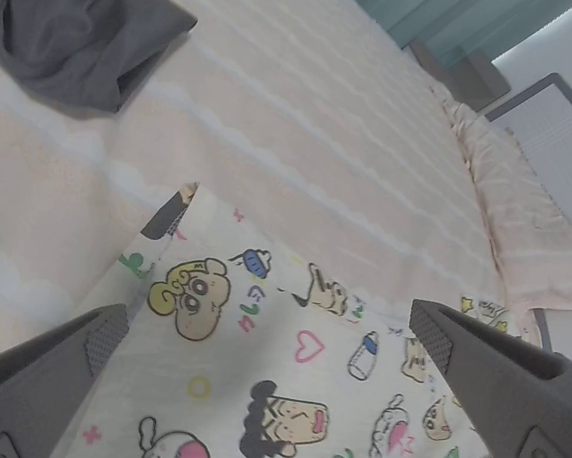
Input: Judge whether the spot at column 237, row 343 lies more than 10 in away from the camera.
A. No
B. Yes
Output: A. No
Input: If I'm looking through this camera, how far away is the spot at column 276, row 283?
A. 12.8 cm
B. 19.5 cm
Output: B. 19.5 cm
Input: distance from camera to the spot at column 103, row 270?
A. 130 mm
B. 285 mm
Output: A. 130 mm
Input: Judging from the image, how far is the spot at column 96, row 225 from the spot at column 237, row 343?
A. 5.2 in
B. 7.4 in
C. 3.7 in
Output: C. 3.7 in
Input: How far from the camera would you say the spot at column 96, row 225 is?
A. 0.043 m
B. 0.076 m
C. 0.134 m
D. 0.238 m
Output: C. 0.134 m
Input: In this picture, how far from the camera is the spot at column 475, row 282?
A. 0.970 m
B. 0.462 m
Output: B. 0.462 m
